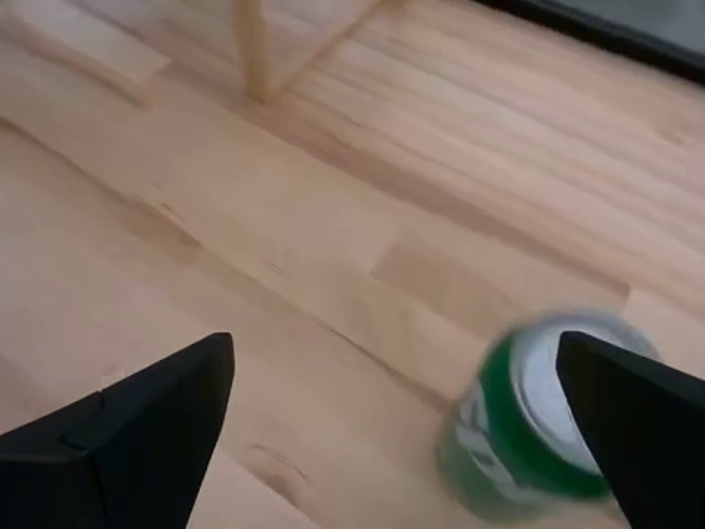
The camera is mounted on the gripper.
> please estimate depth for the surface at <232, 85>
41.8 centimetres
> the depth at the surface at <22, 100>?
40.3 centimetres
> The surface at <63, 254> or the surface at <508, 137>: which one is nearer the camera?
the surface at <63, 254>
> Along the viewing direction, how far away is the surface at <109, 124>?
39.0 centimetres
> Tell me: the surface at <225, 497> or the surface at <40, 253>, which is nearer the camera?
the surface at <225, 497>
